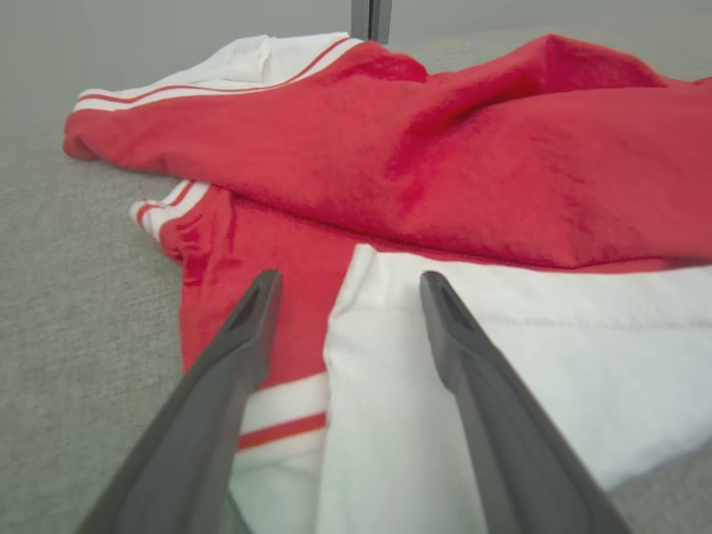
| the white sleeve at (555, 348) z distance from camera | 4 inches |
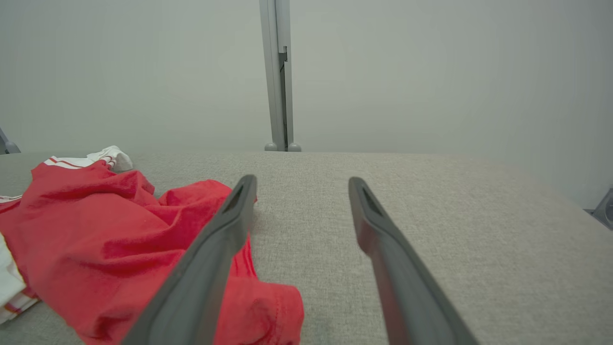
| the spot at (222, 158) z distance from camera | 15 inches |
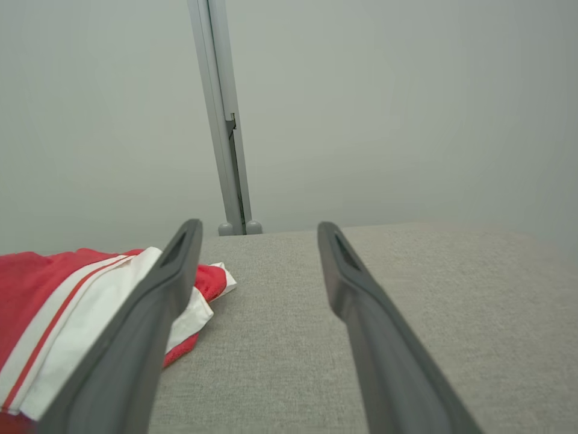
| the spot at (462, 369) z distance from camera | 9 inches |
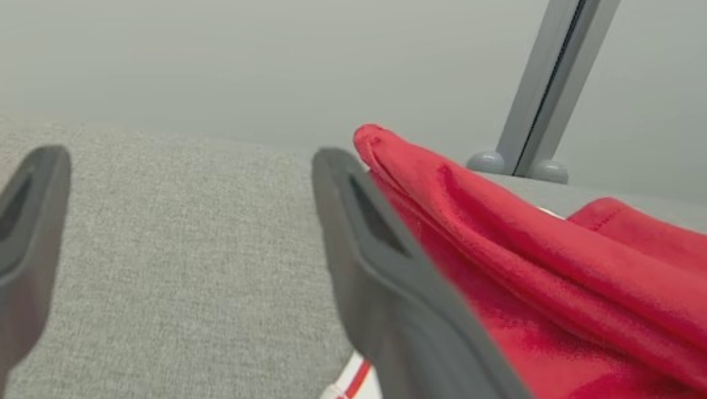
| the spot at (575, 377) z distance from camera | 11 inches |
